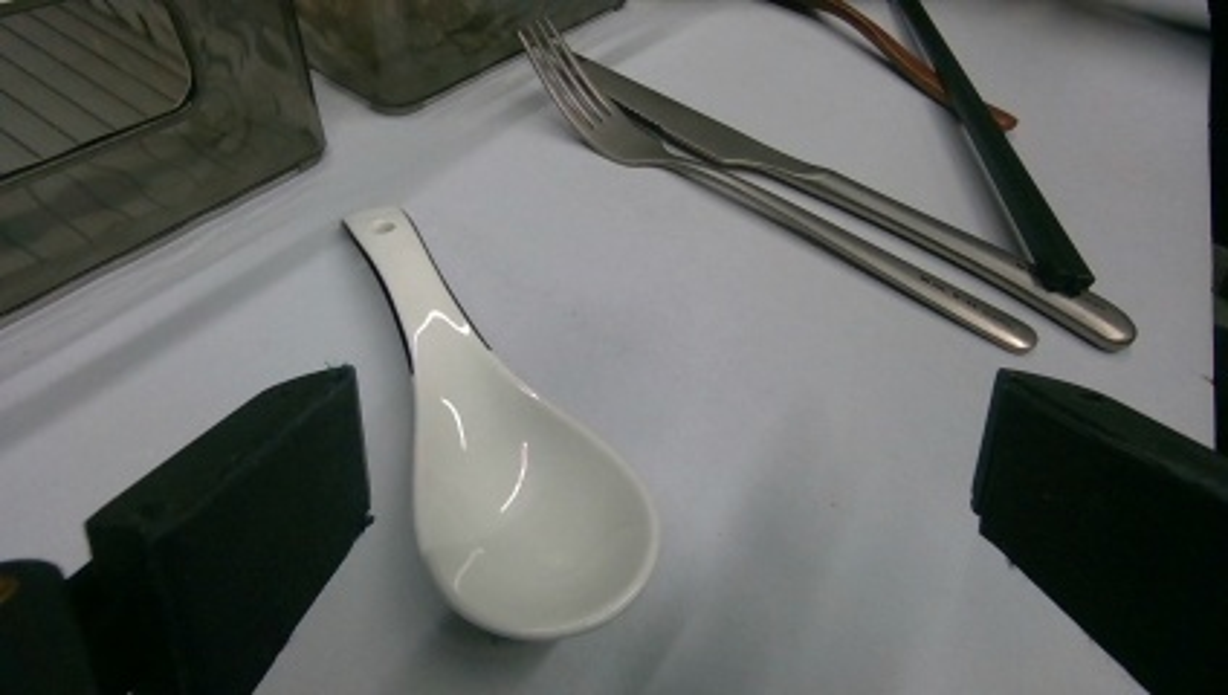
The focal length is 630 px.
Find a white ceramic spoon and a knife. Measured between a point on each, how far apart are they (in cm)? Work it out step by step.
White ceramic spoon: pixel (534, 516), depth ≈ 12.3 cm
Knife: pixel (1084, 314), depth ≈ 19.3 cm
Offset across the image ≈ 16.7 cm
Depth offset = 19.3 - 12.3 = 7.0 cm
Total distance = √(offset across the image² + depth offset²) = √(16.7² + 7.0²) = 18.1 cm
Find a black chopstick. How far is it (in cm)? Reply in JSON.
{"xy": [1064, 273], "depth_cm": 19.2}
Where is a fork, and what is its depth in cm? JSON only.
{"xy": [624, 143], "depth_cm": 22.0}
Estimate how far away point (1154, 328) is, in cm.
20.1
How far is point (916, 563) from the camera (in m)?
0.139
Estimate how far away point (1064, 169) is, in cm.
25.6
